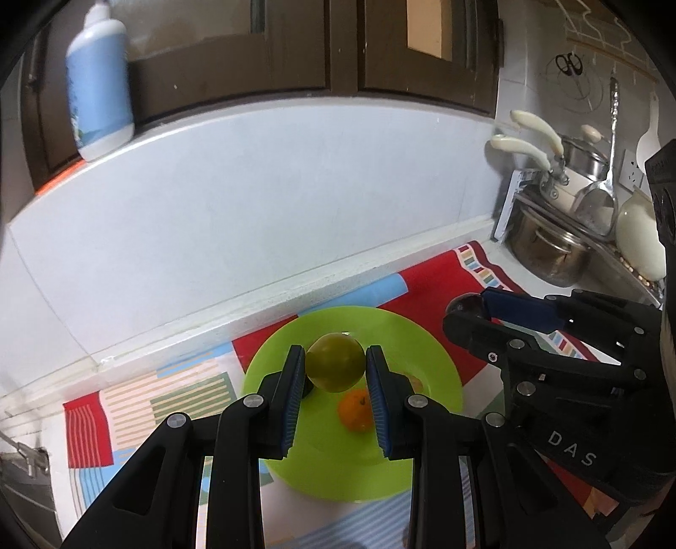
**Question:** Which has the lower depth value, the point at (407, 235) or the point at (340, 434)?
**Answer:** The point at (340, 434) sits closer.

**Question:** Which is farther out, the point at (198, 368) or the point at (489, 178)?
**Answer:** Looks like the point at (489, 178).

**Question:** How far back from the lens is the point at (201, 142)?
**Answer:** Its depth is about 16.1 centimetres.

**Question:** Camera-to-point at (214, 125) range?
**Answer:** 15.8 centimetres or so.

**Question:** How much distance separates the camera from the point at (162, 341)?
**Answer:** The point at (162, 341) sits about 23.9 centimetres away.

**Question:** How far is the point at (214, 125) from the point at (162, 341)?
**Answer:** roughly 22.7 centimetres

